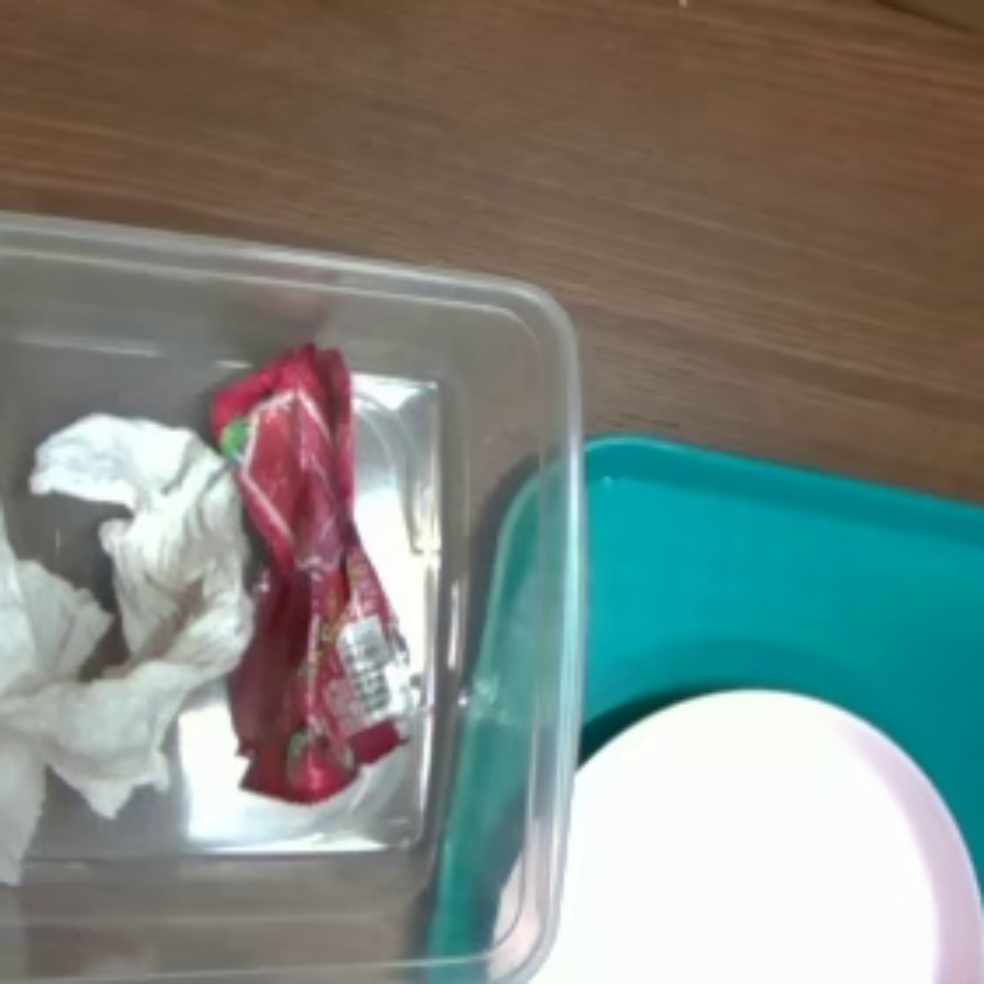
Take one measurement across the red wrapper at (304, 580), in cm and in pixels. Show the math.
Actual size ≈ 13.1 cm
Opposite edges: (273, 362), (334, 792)
Apparent size = √((334 - 273)² + (792 - 362)²) = 434 px
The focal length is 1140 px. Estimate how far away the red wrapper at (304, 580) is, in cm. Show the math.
Distance from the camera = focal length · actual size / apparent size = 1140 · 13.1 / 434 = 34.4 cm
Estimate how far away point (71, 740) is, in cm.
32.0
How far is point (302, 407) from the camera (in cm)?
35.7
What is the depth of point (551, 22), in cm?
44.8
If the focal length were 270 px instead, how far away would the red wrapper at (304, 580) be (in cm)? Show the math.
Distance from the camera = focal length · actual size / apparent size = 270 · 13.1 / 434 = 8.1 cm
